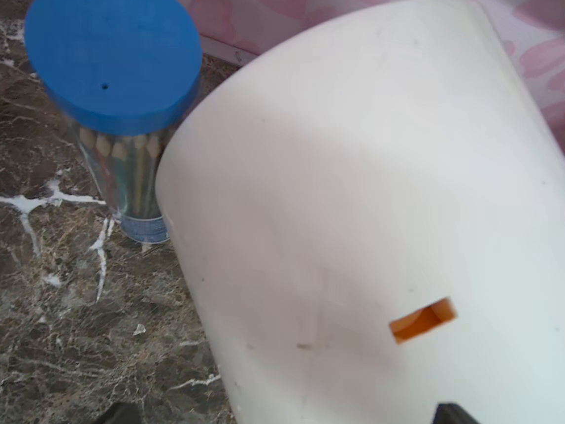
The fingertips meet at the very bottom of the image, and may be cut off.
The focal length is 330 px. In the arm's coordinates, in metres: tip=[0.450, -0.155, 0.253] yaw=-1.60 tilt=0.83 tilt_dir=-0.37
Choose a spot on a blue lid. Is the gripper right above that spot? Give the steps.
Blue lid: pixel (111, 46)
Where the gripper would land: (235, 388)
Offset right in the image ~ -0.067 m
Offset up in the image ~ 0.131 m
Image right, in the arm's axes = (cos(yaw), sin(yaw)) = (cos(-1.60), sin(-1.60)) = (-0.029, -1.000)
Image up, in the arm's axes = (-sin(yaw), cos(yaw)) = (1.000, -0.029)
Move = offset right * image right + offset up * image up = -0.067 * (-0.029, -1.000) + 0.131 * (1.000, -0.029) = (0.133, 0.063) m
New position = tip + move = (0.450, -0.155) + (0.133, 0.063) = (0.583, -0.092) m
Distance to move = sqrt(0.133**2 + 0.063**2) = 0.147 m
Lined up (within 0.02 m)? 0.147 >= 0.02, so no
